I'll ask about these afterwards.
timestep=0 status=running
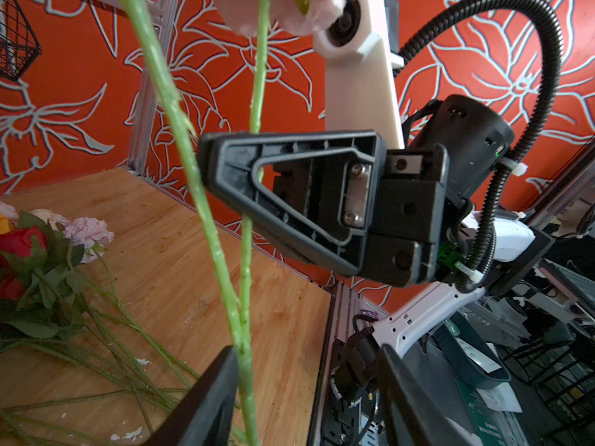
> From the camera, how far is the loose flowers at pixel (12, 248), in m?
From the lens, the loose flowers at pixel (12, 248) are about 0.345 metres away.
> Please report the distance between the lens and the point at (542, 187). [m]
The image puts the point at (542, 187) at a depth of 0.566 metres.
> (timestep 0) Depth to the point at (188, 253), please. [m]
The camera is separated from the point at (188, 253) by 0.612 metres.
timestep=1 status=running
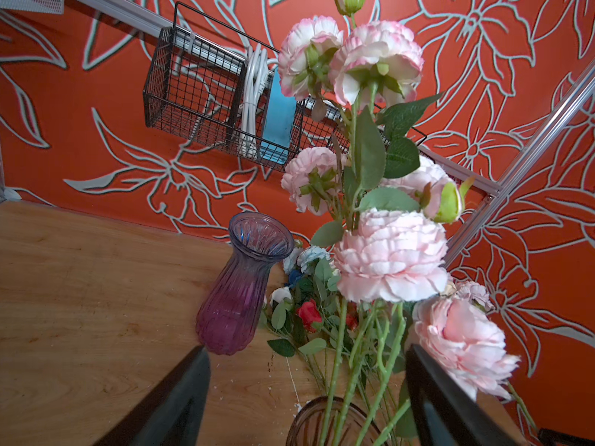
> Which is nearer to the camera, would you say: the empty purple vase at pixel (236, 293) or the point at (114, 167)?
Of the empty purple vase at pixel (236, 293) and the point at (114, 167), the camera is closer to the empty purple vase at pixel (236, 293).
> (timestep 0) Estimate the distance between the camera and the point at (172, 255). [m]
From where the picture was taken, the point at (172, 255) is about 0.586 metres away.
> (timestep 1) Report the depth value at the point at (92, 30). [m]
The camera sees the point at (92, 30) at a depth of 0.421 metres.
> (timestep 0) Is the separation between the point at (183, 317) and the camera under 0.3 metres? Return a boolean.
False
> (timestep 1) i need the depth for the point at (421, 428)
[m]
Relative to the camera, the point at (421, 428) sits at a depth of 0.077 metres.
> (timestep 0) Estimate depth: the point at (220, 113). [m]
The distance from the camera to the point at (220, 113) is 0.693 metres.
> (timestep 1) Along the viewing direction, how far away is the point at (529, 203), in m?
From the lens, the point at (529, 203) is about 0.696 metres away.
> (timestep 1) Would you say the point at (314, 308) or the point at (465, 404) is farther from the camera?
Comparing the point at (314, 308) with the point at (465, 404), the object at greater depth is the point at (314, 308).
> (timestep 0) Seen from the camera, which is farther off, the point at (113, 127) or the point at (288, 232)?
Given the point at (113, 127) and the point at (288, 232), the farther one from the lens is the point at (113, 127).
